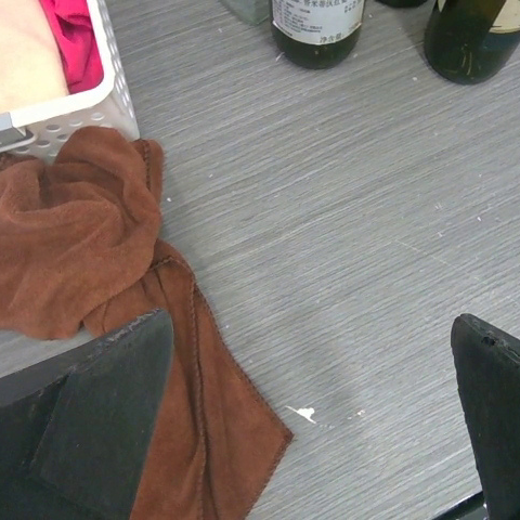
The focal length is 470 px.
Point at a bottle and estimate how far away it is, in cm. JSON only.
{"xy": [313, 24], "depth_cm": 33.1}
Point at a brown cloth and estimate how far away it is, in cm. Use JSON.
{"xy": [39, 257], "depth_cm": 28.5}
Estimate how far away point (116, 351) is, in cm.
10.9
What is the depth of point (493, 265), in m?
0.36
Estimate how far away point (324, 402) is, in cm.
33.0
